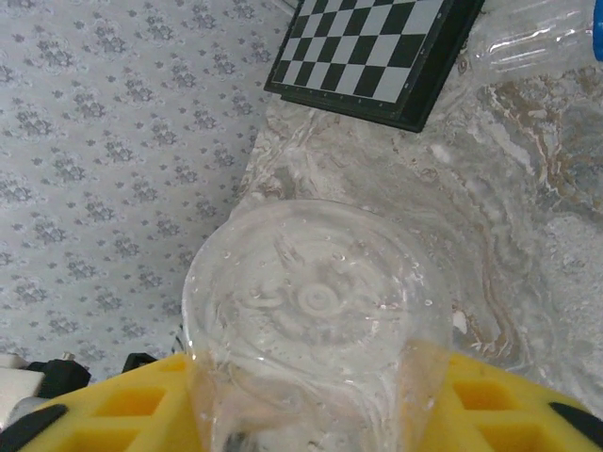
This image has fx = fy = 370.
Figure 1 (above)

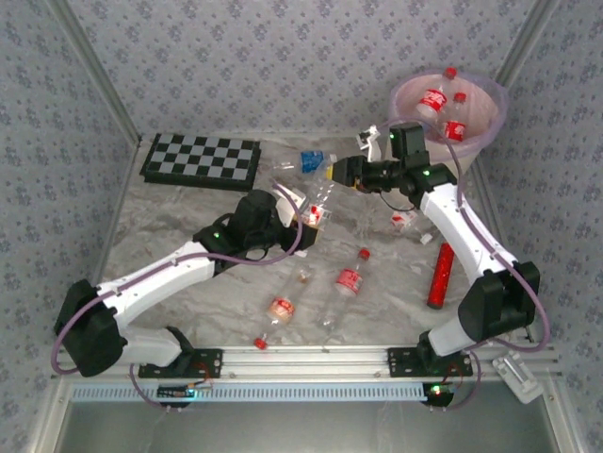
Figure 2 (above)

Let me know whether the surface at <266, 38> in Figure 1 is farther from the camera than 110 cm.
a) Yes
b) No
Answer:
b)
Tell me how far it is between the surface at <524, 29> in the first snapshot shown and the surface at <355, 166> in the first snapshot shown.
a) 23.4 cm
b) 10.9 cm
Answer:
a)
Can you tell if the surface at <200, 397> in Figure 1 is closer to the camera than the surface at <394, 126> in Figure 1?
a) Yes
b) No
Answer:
a)
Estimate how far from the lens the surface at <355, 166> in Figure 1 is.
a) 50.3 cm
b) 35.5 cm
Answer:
a)
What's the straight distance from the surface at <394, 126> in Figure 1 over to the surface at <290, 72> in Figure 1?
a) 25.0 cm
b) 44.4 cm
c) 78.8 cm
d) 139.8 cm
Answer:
a)
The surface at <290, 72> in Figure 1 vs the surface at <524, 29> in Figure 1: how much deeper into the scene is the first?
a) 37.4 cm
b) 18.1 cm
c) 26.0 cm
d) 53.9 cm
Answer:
c)
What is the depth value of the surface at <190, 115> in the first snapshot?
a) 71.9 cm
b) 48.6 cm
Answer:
a)
